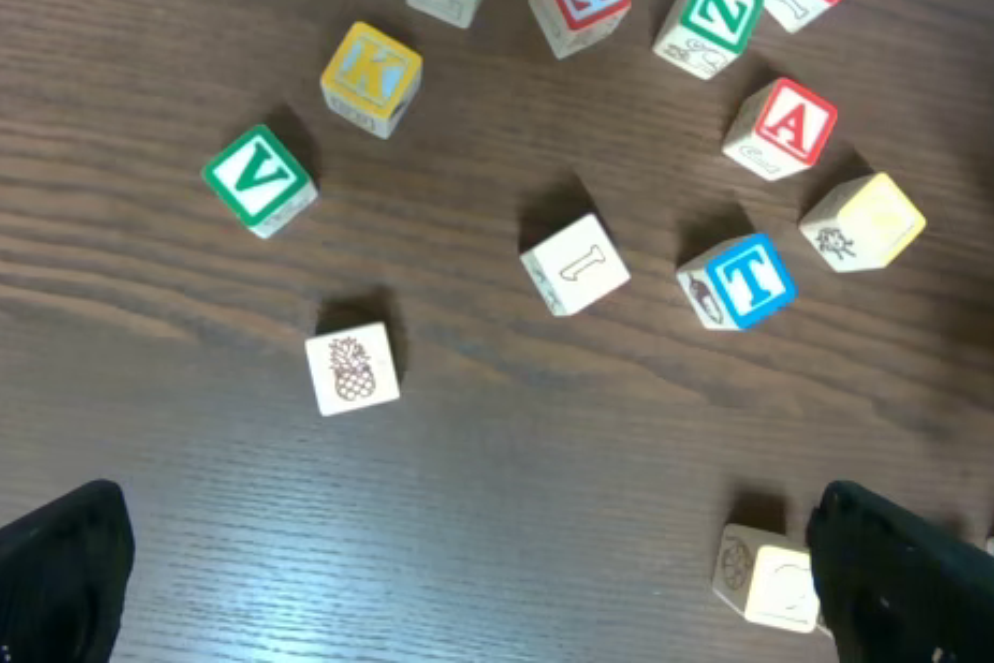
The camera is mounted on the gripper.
If a robot used the yellow-faced cube near (370, 80)'s position as its estimate of where the white picture cube near (576, 267) is, which way would that estimate be off in the image, left or right?
left
A vertical partition drawn in the image halfway between the white picture cube near (576, 267) and the yellow-faced cube near (370, 80) splits the picture in two. Which part holds the yellow-faced cube near (370, 80): left or right?
left
